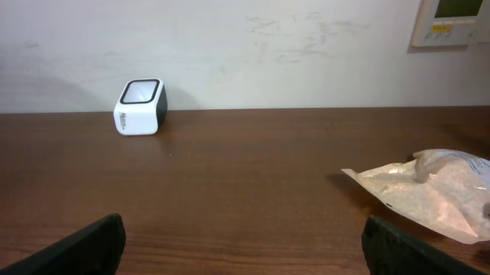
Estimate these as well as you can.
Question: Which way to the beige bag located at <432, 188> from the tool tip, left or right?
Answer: Right

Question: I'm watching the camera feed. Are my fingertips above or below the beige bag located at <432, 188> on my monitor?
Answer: Below

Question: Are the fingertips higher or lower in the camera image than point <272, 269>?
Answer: Higher

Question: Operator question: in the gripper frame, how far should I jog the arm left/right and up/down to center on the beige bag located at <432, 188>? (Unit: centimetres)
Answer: Right by 22.9 cm / down by 11.0 cm

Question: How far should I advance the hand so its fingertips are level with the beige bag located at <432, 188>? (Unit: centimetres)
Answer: About 17.5 cm

